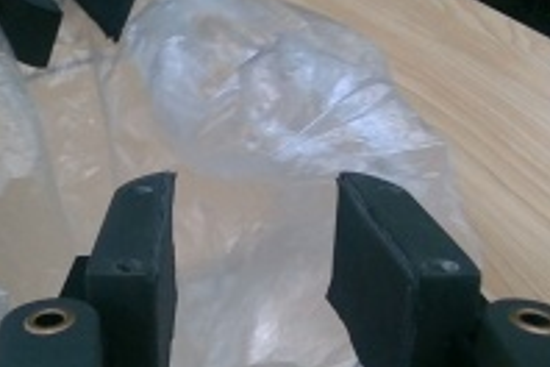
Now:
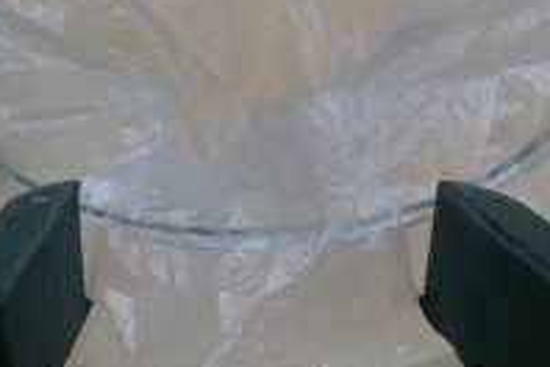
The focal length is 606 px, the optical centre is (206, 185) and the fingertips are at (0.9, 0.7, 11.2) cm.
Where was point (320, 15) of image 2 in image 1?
[203, 216]
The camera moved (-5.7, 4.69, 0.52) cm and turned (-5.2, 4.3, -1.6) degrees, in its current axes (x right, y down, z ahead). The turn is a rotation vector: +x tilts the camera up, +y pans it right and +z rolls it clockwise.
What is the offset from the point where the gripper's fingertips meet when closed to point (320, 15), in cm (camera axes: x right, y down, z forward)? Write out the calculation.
In image 1: (203, 216)
Lens distortion: small
Corrected for the turn = (203, 216) rotated by (5.2, -4.3, 1.6) degrees = (157, 160)
Parallax in x = 157 - 320 = -163 px
Pixels from centre = 157 - 206 = -49 px
Depth = (focal length * move right - pixels from centre * move ahead) / parallax = (606 * (-5.7) - (-49) * 0.52) / (-163) = (-3454.2 - (-25.48)) / (-163) = -3428.72 / (-163) = 21.0 cm
Right of the camera = (x - centre x) * depth / focal length = (320 - 206) * 21.0 / 606 = 4.0 cm
Down from the camera = (y - centre y) * depth / focal length = (15 - 185) * 21.0 / 606 = -5.9 cm
Offset = (right, down, depth) - fingertips = (4.0, -5.9, 21.0) - (0.9, 0.7, 11.2) = (3.1, -6.6, 9.8) cm
If I closed now, would that point be between the fingertips? no
